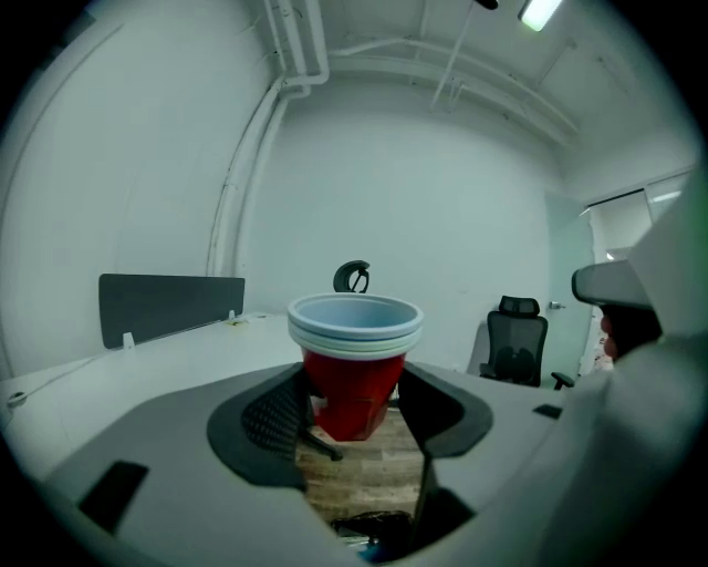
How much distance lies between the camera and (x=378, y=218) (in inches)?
46.45

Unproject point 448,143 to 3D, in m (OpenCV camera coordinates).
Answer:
(0.916, -1.336, 1.188)

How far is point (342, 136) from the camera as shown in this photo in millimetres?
1164

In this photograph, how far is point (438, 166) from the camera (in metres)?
1.19

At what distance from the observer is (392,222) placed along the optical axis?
118.5cm

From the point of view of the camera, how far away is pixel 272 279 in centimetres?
114.3

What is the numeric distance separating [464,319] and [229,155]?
204.2 centimetres

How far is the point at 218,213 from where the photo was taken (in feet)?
2.54

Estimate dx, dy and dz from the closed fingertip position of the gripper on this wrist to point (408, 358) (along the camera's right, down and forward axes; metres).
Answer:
(0.435, 0.542, 1.109)

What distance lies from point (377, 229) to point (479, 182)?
1.12m

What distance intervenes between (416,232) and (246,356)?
1277 millimetres

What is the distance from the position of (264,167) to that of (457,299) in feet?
6.10

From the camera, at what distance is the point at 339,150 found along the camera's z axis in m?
1.16

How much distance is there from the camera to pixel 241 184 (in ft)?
3.01

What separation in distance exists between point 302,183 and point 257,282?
0.83 m

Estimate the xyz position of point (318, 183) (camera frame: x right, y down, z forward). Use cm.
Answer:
(-26.3, -76.0, 114.8)

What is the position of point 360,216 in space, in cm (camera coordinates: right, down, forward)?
(5.4, -48.7, 117.2)

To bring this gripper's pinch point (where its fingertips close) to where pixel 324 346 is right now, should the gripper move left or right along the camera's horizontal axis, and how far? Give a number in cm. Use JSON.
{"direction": "left", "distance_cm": 1.8}

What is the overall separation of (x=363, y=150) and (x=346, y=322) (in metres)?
1.56

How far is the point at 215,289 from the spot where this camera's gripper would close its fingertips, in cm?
93.8

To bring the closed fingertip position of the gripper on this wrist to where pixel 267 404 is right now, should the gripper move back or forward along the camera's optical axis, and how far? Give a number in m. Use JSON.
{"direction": "back", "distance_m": 0.058}

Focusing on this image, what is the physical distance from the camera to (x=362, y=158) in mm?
1170
